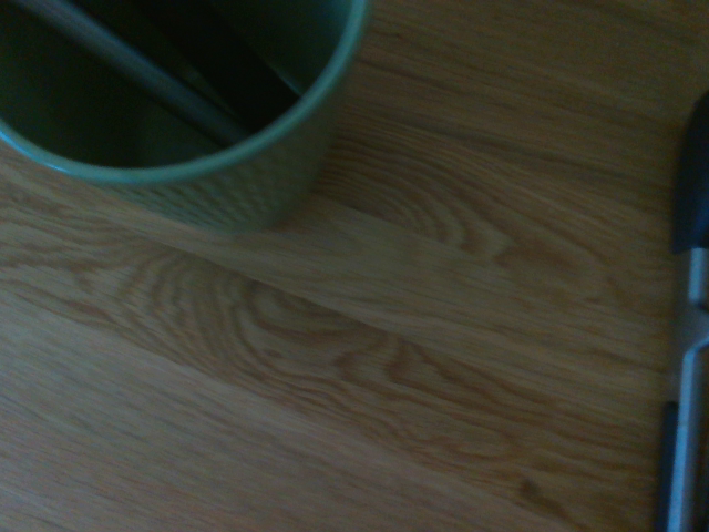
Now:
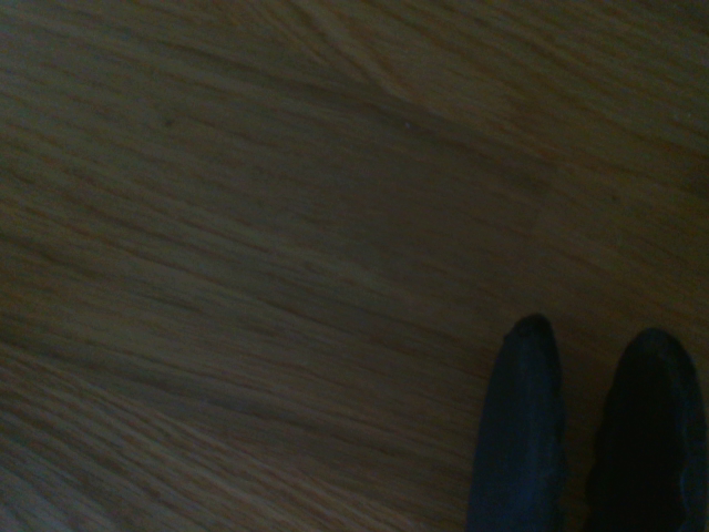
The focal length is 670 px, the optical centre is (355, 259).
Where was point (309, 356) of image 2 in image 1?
[572, 131]
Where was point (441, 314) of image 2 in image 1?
[641, 110]
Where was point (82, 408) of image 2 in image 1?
[458, 157]
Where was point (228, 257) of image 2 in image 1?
[526, 84]
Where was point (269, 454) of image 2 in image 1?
[555, 179]
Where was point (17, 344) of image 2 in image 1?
[423, 127]
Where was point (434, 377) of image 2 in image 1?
[639, 141]
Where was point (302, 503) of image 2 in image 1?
[574, 203]
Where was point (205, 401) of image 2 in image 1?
[520, 154]
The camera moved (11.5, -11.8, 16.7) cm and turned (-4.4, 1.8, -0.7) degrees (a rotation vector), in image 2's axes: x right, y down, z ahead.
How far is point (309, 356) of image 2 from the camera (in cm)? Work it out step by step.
Same point in image 1: (572, 131)
Lens distortion: small
With the camera's turn undone = (572, 131) rotated by (4.4, -1.8, 0.7) degrees = (554, 81)
Parallax in y = 81 - 356 = -275 px
Pixels from centre = 81 - 259 = -178 px
Depth = (focal length * move down - pixels from centre * move ahead) / parallax = (670 * (-11.8) - (-178) * 16.7) / (-275) = (-7906 - (-2972.6)) / (-275) = -4933.4 / (-275) = 17.9 cm
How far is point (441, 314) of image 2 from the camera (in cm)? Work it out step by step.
Same point in image 1: (641, 110)
Lens distortion: small
With the camera's turn undone = (641, 110) rotated by (4.4, -1.8, 0.7) degrees = (624, 61)
Parallax in y = 61 - 314 = -253 px
Pixels from centre = 61 - 259 = -198 px
Depth = (focal length * move down - pixels from centre * move ahead) / parallax = (670 * (-11.8) - (-198) * 16.7) / (-253) = (-7906 - (-3306.6)) / (-253) = -4599.4 / (-253) = 18.2 cm
